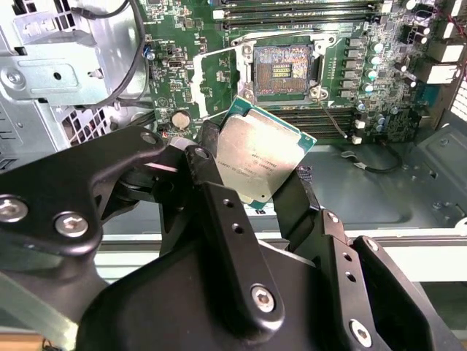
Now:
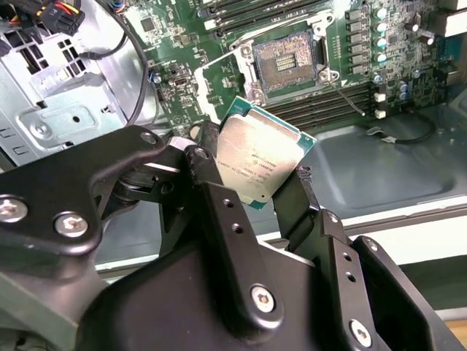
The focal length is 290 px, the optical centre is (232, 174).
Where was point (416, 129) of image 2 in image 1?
[385, 160]
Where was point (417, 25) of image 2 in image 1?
[405, 67]
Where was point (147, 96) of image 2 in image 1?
[137, 71]
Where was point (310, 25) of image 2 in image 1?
[312, 41]
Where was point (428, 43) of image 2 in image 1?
[411, 85]
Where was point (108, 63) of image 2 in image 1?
[101, 25]
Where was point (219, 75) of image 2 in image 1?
[214, 67]
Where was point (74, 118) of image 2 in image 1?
[55, 74]
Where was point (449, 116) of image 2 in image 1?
[416, 155]
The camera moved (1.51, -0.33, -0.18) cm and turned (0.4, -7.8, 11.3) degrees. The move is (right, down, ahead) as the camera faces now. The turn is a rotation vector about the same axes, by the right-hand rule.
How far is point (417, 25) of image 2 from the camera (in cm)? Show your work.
In image 1: (405, 67)
Lens distortion: small
Corrected for the turn = (405, 67) rotated by (-0.4, 7.8, -11.3) degrees = (435, 21)
Disparity in x = 435 − 417 = 18 px
Pixels from centre = 435 − 232 = 203 px
Depth = (focal length × move right − pixels from centre × move ahead) ÷ disparity = (290 × 1.51 − 203 × (-0.18)) ÷ 18 = (437.9 − (-36.54)) ÷ 18 = 474.44 ÷ 18 = 26.4 cm
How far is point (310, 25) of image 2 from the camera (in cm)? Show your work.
In image 1: (312, 41)
Lens distortion: small
Corrected for the turn = (312, 41) rotated by (-0.4, 7.8, -11.3) degrees = (327, 20)
Disparity in x = 327 − 310 = 17 px
Pixels from centre = 327 − 232 = 95 px
Depth = (focal length × move right − pixels from centre × move ahead) ÷ disparity = (290 × 1.51 − 95 × (-0.18)) ÷ 17 = (437.9 − (-17.1)) ÷ 17 = 455 ÷ 17 = 26.8 cm
